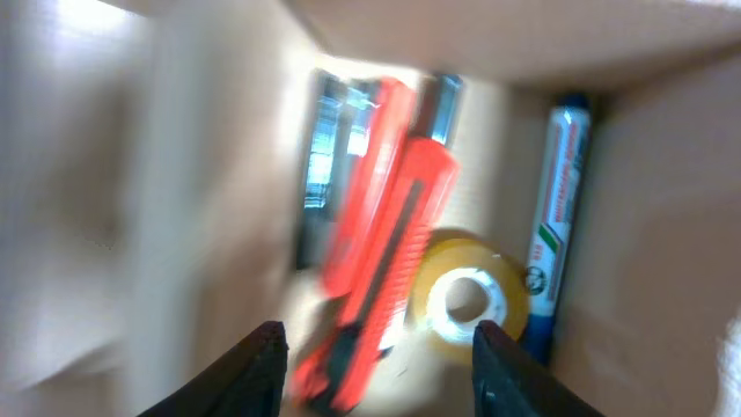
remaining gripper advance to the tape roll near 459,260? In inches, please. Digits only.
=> 3.2
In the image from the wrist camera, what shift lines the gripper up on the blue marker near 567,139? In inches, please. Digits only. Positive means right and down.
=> (3.5, -1.0)
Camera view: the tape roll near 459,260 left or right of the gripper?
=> right
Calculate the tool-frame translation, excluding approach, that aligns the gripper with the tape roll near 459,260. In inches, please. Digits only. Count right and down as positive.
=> (1.6, 1.2)
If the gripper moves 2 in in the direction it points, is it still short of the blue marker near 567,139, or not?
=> yes
